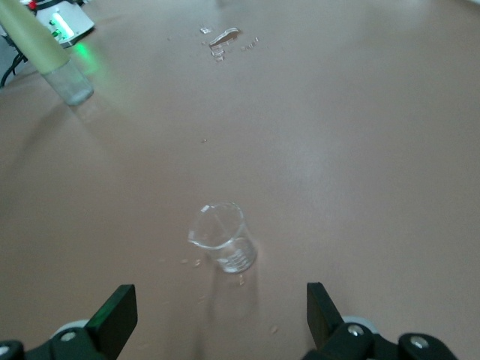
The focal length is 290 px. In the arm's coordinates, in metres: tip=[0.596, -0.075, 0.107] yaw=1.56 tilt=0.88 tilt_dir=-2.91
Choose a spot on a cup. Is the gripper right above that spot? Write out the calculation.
Cup: at (219, 230)
Going straight down, the gripper lands at: (267, 337)
Gap right in the image ≈ -0.047 m
Gap up in the image ≈ 0.115 m
Image right, in the arm's axes = (cos(yaw), sin(yaw)) = (cos(1.56), sin(1.56)) = (0.011, 1.000)
Image up, in the arm's axes = (-sin(yaw), cos(yaw)) = (-1.000, 0.011)
Move = gap right × image right + gap up × image up = -0.047 × (0.011, 1.000) + 0.115 × (-1.000, 0.011) = (-0.116, -0.046) m
New position = tip + move = (0.596, -0.075) + (-0.116, -0.046) = (0.480, -0.121) m
Length of the move = √((-0.116)² + (-0.046)²) = 0.125 m
Lined up (within 0.02 m)? 0.125 ≥ 0.02, so no
